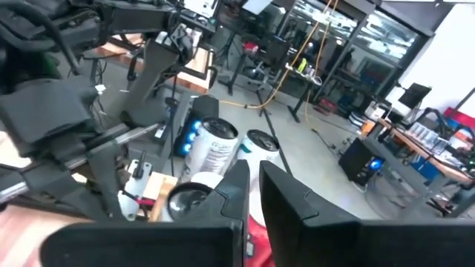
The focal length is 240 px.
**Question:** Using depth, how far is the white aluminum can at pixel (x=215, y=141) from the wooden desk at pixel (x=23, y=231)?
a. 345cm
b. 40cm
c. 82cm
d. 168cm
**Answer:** b

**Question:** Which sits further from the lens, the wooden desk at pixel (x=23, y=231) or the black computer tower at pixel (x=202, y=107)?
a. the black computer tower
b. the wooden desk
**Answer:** a

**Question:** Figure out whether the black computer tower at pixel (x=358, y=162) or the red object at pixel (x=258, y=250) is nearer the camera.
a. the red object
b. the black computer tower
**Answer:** a

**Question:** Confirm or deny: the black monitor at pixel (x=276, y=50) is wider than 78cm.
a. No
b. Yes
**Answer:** a

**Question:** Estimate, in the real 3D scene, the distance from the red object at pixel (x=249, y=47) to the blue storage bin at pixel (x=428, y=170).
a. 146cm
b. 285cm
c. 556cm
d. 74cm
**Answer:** b

